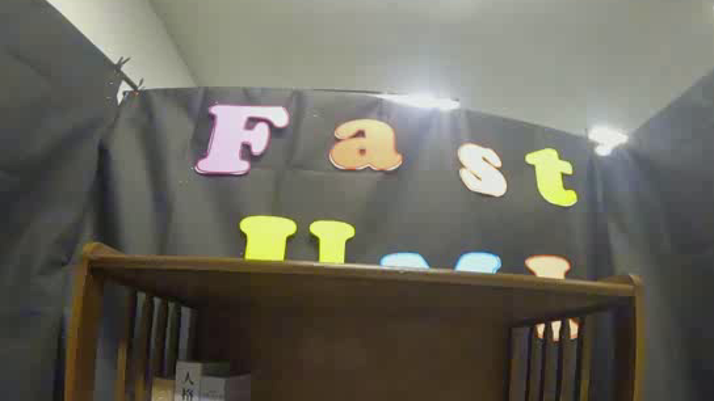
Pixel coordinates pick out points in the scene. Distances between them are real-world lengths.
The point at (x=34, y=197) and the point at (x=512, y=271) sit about 137 cm from each other.
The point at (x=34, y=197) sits 91 cm from the camera.
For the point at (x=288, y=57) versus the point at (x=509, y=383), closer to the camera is the point at (x=509, y=383).
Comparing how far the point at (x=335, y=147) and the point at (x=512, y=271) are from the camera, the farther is the point at (x=335, y=147).
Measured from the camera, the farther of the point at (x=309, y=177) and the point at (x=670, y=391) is the point at (x=309, y=177).
